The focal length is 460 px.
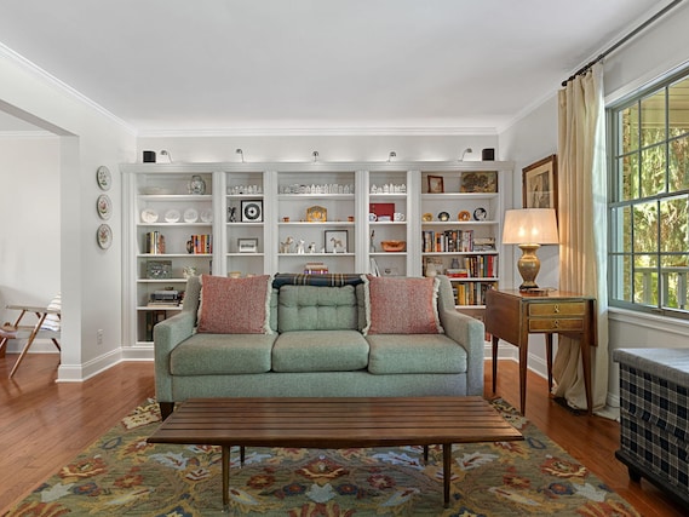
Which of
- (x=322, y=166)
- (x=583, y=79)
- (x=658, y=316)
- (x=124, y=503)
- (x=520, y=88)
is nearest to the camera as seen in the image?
(x=124, y=503)

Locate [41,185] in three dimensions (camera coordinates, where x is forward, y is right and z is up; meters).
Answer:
(5.15, -3.46, 0.83)

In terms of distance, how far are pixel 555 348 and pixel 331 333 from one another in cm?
204

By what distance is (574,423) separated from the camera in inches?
119

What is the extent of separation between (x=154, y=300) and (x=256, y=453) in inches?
117

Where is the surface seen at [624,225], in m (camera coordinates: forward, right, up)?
(3.27, 1.93, 0.23)

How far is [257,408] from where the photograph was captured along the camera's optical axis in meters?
2.16

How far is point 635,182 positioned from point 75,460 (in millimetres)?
3791

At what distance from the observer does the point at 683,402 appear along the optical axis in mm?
1834

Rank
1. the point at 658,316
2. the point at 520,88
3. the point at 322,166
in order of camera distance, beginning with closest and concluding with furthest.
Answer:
the point at 658,316, the point at 520,88, the point at 322,166

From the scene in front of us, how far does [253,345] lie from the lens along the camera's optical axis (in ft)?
9.82

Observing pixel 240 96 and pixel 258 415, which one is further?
pixel 240 96

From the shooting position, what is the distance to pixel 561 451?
2572mm

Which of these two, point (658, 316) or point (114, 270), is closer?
point (658, 316)

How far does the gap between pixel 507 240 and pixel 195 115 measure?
129 inches

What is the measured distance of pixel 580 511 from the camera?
6.43 ft

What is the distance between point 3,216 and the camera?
5.15 metres

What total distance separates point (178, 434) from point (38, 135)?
190 inches

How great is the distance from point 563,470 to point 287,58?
3.11 meters

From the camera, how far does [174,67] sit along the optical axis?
3.48 m

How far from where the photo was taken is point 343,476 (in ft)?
7.41

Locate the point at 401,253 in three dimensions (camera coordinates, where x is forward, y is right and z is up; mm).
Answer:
(4978, 605, 52)
